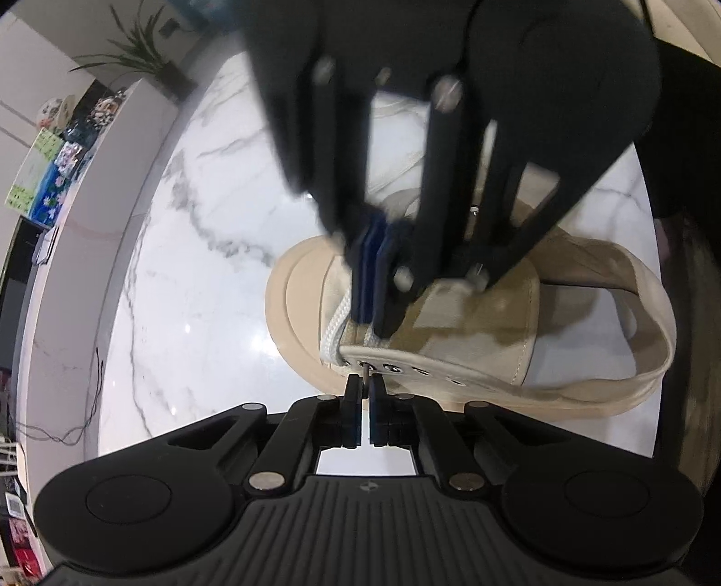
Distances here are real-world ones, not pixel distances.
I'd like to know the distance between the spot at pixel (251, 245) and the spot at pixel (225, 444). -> The estimated distance from the spot at pixel (225, 444) to the spot at pixel (251, 245) is 228 millimetres.
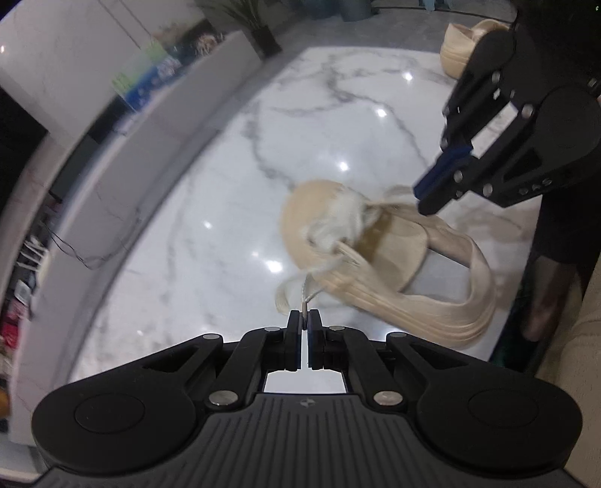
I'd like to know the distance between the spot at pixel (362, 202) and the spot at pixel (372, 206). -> The estimated distance from the spot at pixel (372, 206) to the spot at pixel (362, 202) is 10 millimetres.
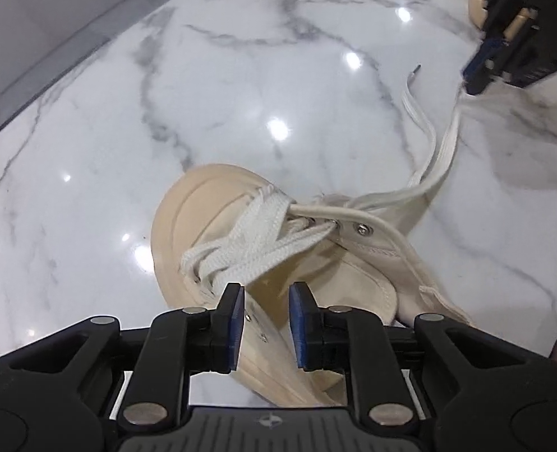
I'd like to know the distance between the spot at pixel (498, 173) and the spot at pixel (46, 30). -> The estimated distance from the spot at pixel (46, 30) to the spot at pixel (498, 173) is 1521 millimetres.
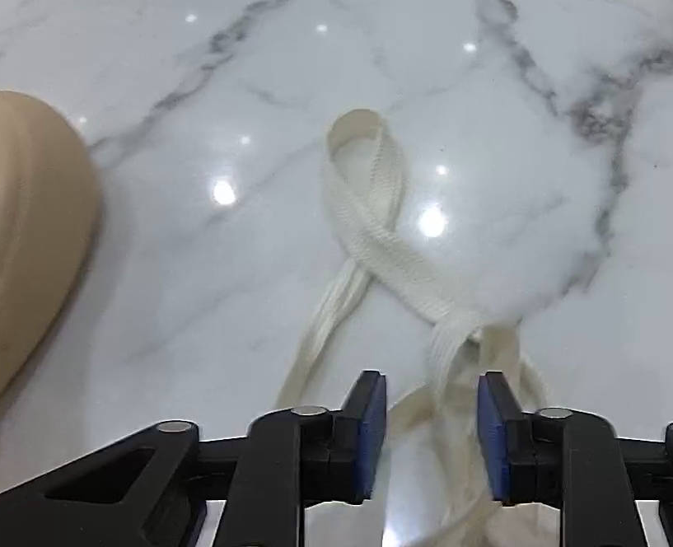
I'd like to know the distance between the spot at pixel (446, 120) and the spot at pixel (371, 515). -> The estimated distance from the spot at pixel (371, 515) to the spot at pixel (446, 120) is 174 millimetres.
